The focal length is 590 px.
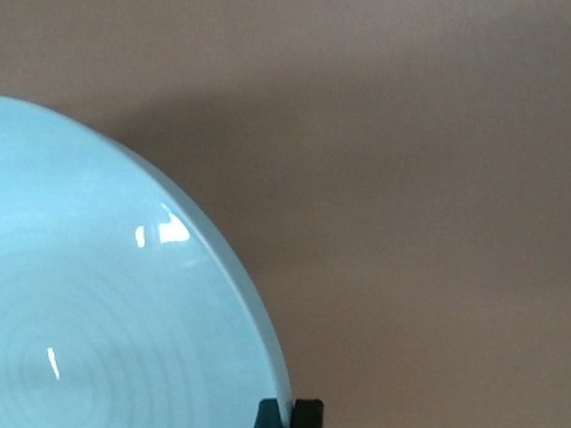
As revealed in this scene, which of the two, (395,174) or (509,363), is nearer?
(395,174)

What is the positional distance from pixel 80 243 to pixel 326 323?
12.11 inches

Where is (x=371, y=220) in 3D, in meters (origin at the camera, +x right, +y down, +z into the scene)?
(0.065, 0.005, 0.433)

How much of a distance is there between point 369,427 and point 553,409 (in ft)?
0.50

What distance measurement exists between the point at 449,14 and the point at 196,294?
0.30 m

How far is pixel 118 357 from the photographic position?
0.19 meters

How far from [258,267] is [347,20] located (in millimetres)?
194

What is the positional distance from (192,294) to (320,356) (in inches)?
12.59

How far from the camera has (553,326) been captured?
44.0 cm

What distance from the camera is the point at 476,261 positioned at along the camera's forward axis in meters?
0.43

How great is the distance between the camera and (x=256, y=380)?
165 millimetres

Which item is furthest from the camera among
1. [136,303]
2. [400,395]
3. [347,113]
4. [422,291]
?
[400,395]

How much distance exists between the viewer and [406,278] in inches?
17.45

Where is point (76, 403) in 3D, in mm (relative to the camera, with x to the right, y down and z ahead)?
(-68, 62, 195)

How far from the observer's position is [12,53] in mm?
430

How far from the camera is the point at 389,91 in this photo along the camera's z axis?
1.327ft

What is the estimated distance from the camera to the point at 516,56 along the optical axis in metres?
0.39

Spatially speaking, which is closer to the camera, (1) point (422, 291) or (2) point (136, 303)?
(2) point (136, 303)

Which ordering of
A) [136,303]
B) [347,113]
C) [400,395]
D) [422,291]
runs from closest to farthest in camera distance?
[136,303], [347,113], [422,291], [400,395]

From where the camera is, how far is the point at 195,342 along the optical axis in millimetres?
174

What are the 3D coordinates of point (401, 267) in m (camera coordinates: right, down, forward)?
(0.089, 0.041, 0.441)

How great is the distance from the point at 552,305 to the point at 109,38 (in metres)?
0.38

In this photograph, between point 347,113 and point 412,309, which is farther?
point 412,309
